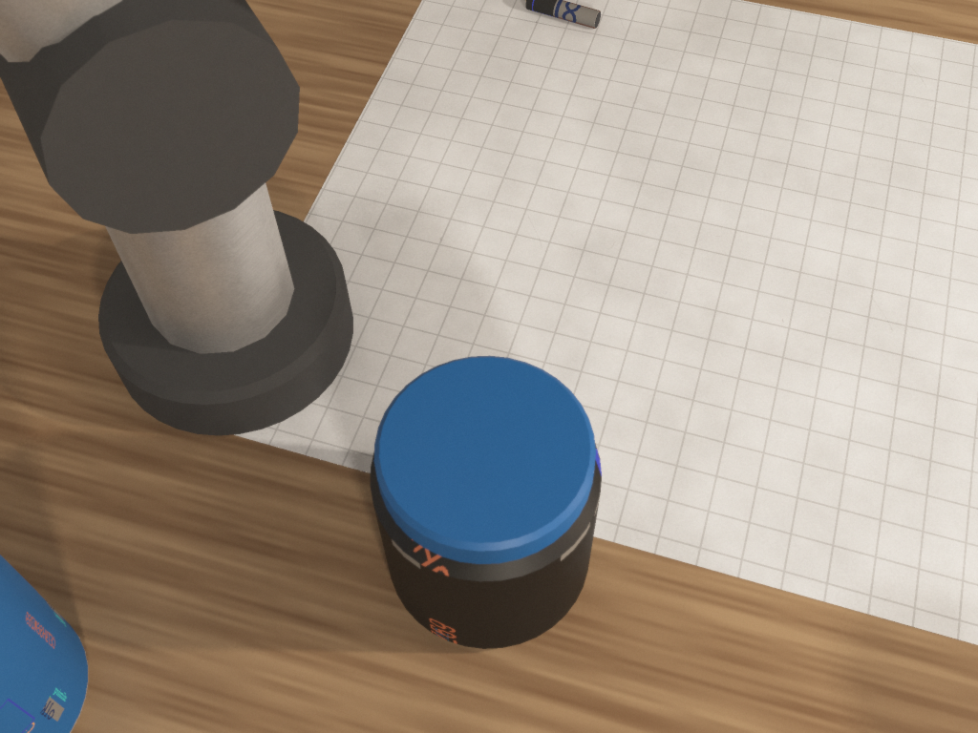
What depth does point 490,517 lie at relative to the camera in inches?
14.07

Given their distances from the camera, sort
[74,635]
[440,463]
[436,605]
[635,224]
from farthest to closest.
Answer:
[635,224] > [74,635] > [436,605] > [440,463]

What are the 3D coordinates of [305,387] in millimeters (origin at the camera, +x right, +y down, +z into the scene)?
(-82, 10, 479)

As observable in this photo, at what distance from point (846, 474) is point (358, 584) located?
21.7cm

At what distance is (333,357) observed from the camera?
487 millimetres

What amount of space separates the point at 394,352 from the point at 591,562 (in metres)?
0.138

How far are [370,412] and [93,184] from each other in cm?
18.2

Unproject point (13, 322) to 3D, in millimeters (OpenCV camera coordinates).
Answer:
(-231, -22, 523)

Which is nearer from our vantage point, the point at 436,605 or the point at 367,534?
the point at 436,605

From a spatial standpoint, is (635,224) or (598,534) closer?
(598,534)

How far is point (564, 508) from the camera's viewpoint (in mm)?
359

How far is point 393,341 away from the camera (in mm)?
514

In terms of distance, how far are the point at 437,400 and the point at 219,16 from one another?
145 mm

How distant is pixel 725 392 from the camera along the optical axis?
495 millimetres

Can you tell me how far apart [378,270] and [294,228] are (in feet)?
0.165

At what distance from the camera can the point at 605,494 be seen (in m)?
0.468

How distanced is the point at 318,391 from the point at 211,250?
9.7cm

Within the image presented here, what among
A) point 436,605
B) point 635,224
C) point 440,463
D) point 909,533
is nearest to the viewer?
point 440,463

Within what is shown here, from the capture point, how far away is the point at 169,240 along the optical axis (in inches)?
15.97

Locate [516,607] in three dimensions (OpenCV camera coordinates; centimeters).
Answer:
(1.0, 8.8, 39.1)

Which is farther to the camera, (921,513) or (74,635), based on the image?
(921,513)

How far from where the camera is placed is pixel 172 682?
1.398 ft

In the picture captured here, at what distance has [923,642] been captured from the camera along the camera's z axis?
43.0 centimetres
